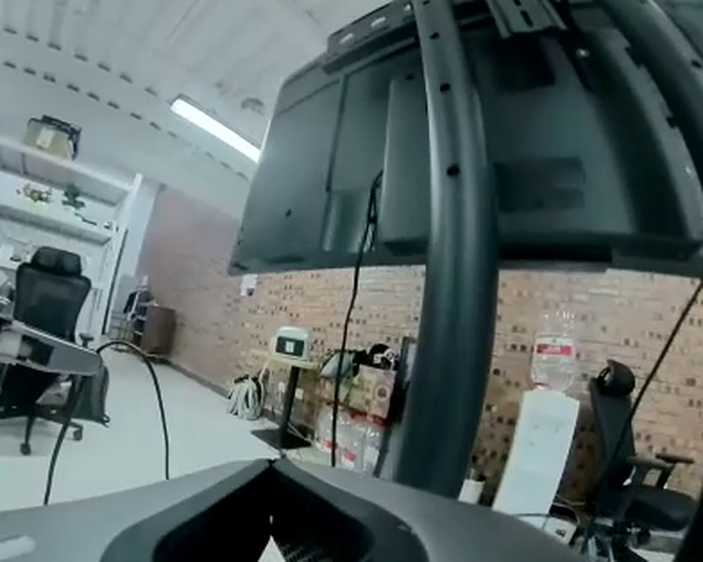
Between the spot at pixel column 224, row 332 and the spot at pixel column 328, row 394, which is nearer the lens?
The spot at pixel column 328, row 394.
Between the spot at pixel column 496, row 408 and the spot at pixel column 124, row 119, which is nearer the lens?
The spot at pixel column 496, row 408.
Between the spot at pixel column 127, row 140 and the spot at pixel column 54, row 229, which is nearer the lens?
The spot at pixel column 54, row 229.
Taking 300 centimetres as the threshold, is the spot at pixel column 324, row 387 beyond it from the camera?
No.
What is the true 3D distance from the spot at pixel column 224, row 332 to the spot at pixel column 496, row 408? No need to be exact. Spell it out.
Three hundred fourteen centimetres.
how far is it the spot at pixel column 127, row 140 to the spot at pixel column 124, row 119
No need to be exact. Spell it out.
Twenty-four centimetres.
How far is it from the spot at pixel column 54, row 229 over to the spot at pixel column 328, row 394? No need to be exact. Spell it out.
Two hundred seventy-seven centimetres.
